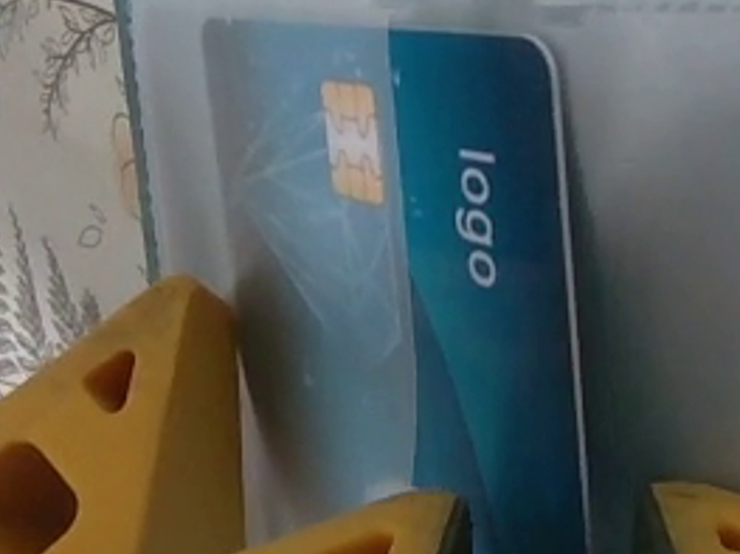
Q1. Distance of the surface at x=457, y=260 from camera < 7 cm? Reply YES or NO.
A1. NO

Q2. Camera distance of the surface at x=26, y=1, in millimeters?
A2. Somewhere near 178 mm.

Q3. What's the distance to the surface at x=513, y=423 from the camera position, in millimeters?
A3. 104 mm or so.

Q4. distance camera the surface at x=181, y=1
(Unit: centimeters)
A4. 13.0 cm.

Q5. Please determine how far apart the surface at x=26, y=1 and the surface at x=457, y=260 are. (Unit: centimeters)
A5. 10.4 cm or so.

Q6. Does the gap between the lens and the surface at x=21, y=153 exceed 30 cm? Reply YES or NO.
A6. NO

